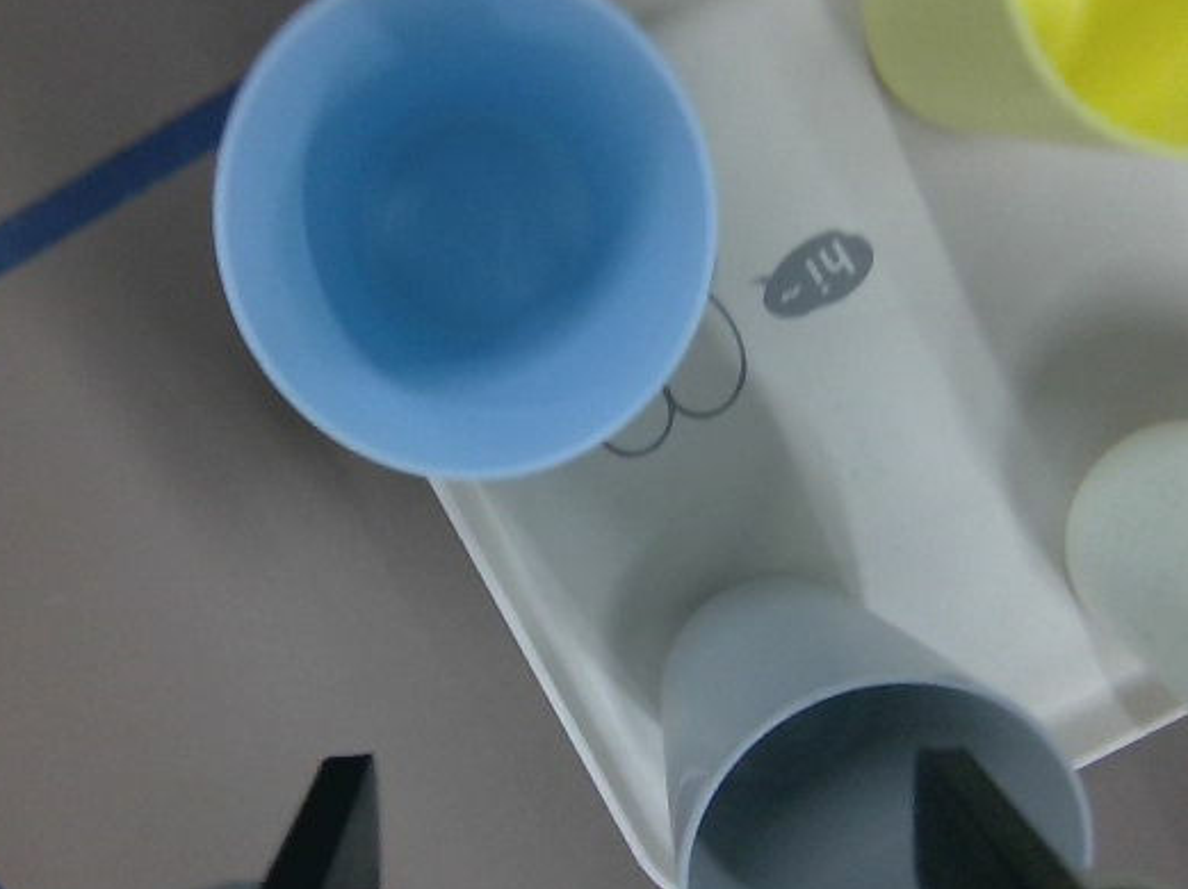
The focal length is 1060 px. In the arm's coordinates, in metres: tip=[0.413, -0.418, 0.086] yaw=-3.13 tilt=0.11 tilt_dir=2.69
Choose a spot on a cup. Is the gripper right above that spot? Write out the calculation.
Cup: pixel (466, 197)
Going straight down, the gripper lands at: (571, 580)
Offset right in the picture ≈ -0.022 m
Offset up in the picture ≈ 0.093 m
Picture right, in the arm's axes = (cos(yaw), sin(yaw)) = (cos(-3.13), sin(-3.13)) = (-1.000, -0.012)
Picture up, in the arm's axes = (-sin(yaw), cos(yaw)) = (0.012, -1.000)
Move = offset right × picture right + offset up × picture up = -0.022 × (-1.000, -0.012) + 0.093 × (0.012, -1.000) = (0.023, -0.093) m
Goal = tip + move = (0.413, -0.418) + (0.023, -0.093) = (0.436, -0.511) m
Distance to move = √(0.023² + (-0.093)²) = 0.096 m
Lined up (within 0.02 m)? 0.096 ≥ 0.02, so no
